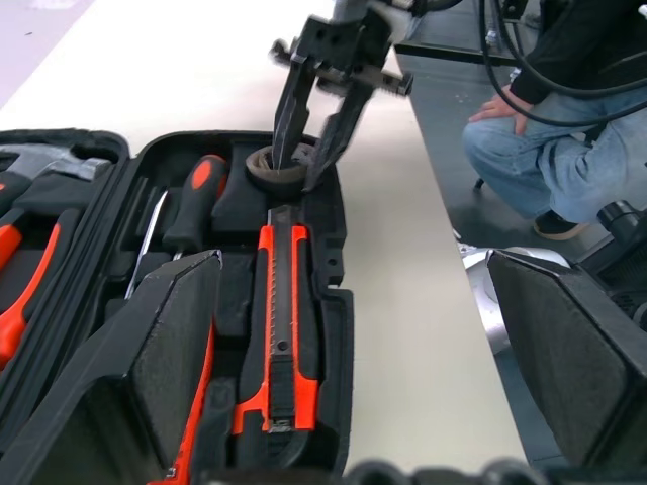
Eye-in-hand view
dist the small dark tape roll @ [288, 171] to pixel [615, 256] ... 19 in
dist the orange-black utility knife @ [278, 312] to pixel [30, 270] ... 6 in
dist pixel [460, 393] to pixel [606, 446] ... 6 in
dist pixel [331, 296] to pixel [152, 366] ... 6 in
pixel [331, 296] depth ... 9 in
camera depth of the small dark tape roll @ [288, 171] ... 11 in
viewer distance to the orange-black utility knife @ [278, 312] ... 8 in
